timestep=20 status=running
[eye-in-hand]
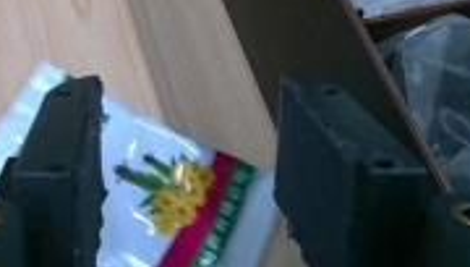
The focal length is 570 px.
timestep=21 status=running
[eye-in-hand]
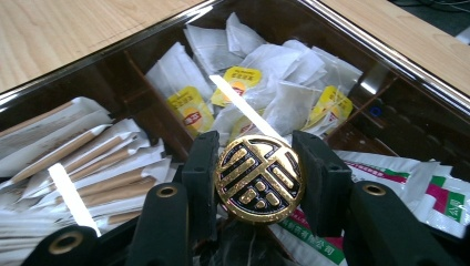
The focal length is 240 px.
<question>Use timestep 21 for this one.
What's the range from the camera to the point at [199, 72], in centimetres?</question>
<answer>16.4 centimetres from the camera.</answer>
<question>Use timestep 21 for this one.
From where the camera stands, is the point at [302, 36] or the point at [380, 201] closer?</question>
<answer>That's the point at [380, 201].</answer>
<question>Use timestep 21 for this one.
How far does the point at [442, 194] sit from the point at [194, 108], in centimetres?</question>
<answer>I'd say 15.1 centimetres.</answer>
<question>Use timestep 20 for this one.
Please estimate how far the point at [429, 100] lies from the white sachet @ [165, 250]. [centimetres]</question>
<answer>Around 7.7 centimetres.</answer>
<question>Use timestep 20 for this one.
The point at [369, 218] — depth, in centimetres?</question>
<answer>Roughly 7.7 centimetres.</answer>
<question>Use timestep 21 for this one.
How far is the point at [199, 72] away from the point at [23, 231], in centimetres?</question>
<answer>I'd say 12.4 centimetres.</answer>
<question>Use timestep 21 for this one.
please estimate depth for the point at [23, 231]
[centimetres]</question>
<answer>10.7 centimetres or so.</answer>
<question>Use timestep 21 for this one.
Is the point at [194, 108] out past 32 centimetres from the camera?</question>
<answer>no</answer>
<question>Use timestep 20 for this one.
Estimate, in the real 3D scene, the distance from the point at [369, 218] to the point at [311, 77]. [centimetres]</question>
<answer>Around 8.2 centimetres, point to point.</answer>
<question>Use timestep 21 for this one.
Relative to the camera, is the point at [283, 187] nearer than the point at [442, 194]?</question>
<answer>yes</answer>
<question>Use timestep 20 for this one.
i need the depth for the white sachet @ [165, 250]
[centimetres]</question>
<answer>Maybe 15.9 centimetres.</answer>
